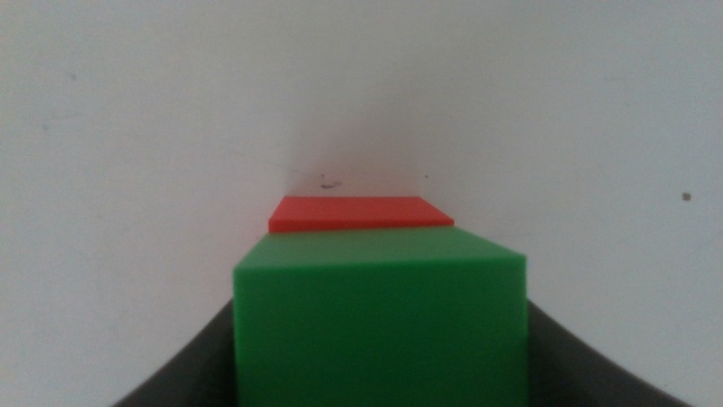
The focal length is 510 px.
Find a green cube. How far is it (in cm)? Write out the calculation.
Pixel: (380, 311)
Opposite edges: (234, 316), (525, 316)
Apparent span = 525 − 234 = 291 px
Real span ≈ 5.4 cm
Distance = focal length × real span ÷ apparent span = 510 × 5.4 ÷ 291 = 9.5 cm
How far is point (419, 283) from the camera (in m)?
0.097
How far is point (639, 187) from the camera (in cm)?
18.4
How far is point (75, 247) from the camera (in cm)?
17.3
